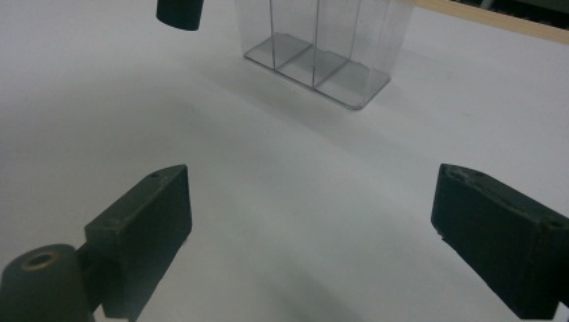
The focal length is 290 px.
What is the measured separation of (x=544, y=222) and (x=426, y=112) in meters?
0.17

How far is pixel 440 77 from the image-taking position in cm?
24.7

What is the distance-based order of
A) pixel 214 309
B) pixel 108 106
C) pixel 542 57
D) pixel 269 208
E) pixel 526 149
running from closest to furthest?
1. pixel 214 309
2. pixel 269 208
3. pixel 526 149
4. pixel 108 106
5. pixel 542 57

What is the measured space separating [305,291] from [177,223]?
0.268 feet

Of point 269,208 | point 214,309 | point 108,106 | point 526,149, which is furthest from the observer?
point 108,106

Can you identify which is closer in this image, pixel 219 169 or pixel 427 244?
pixel 427 244

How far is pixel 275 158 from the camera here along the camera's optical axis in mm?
193

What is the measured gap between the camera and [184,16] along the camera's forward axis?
16.0 centimetres

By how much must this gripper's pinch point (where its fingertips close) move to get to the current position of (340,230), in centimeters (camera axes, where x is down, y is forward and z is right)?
(3.2, 4.7, 2.2)

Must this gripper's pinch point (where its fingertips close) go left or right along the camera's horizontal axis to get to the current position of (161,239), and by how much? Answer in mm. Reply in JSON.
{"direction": "left", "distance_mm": 41}

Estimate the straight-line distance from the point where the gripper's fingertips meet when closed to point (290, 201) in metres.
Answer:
0.06

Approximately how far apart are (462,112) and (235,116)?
0.17 metres

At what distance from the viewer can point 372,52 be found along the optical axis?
18.7 cm

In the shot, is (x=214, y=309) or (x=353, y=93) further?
(x=353, y=93)

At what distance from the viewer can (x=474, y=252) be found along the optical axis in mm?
79

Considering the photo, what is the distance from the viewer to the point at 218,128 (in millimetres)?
213

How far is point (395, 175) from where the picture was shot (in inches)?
7.18

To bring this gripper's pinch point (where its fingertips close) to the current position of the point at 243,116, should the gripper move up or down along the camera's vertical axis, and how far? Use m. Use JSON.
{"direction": "up", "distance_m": 0.040}

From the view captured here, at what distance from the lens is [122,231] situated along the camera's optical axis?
0.06 metres

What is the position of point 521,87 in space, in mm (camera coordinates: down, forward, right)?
(-59, 235, 192)

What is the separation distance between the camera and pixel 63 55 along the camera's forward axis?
0.932 feet

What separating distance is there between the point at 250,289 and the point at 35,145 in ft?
0.62

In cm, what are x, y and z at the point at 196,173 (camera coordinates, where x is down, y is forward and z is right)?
(0.8, 18.6, -5.6)

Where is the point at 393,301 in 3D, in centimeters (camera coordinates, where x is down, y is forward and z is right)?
(6.6, 13.6, 5.2)

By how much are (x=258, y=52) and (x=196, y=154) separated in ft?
0.38

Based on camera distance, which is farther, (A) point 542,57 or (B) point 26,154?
(A) point 542,57

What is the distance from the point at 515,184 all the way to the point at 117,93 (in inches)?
11.71
